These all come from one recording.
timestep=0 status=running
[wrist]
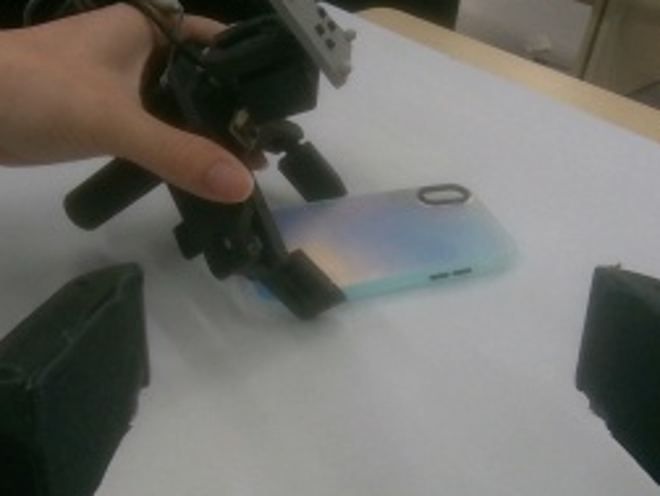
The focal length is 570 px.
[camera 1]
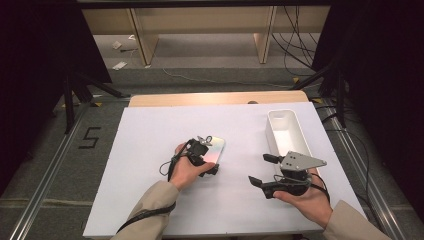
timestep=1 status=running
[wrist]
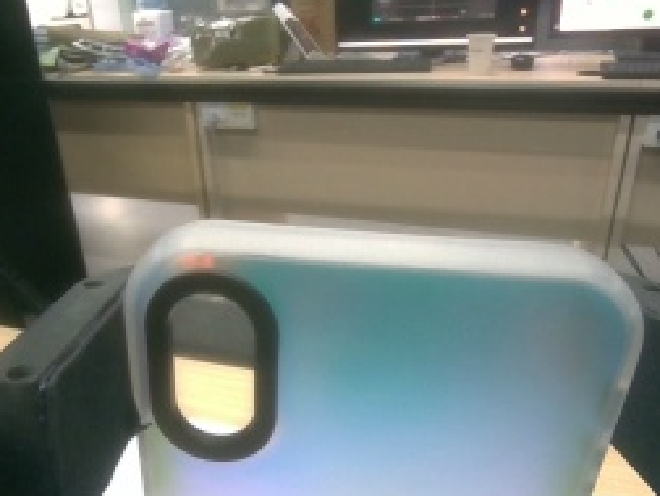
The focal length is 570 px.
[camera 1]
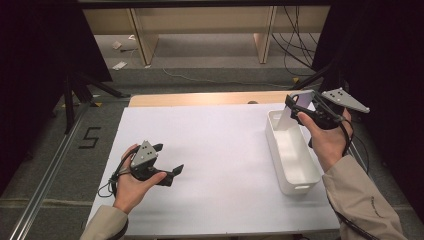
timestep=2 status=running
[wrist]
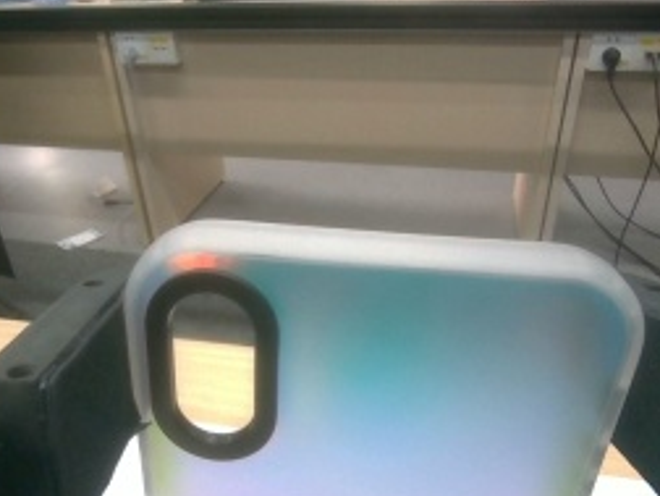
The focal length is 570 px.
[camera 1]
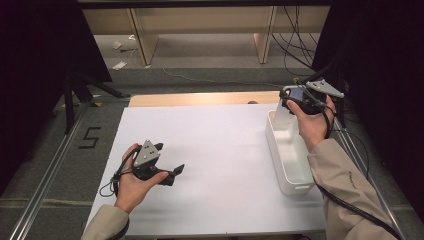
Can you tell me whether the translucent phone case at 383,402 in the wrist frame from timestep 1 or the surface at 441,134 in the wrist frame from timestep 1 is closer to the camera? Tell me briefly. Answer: That's the translucent phone case at 383,402 in the wrist frame from timestep 1.
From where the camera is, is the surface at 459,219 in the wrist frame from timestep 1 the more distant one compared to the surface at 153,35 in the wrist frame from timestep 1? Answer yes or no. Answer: no
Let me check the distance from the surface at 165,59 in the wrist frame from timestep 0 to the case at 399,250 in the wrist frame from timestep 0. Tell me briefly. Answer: My estimate is 15.5 cm.
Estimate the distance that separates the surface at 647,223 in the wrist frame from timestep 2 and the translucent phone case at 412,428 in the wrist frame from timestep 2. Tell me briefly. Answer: Roughly 208.0 cm.
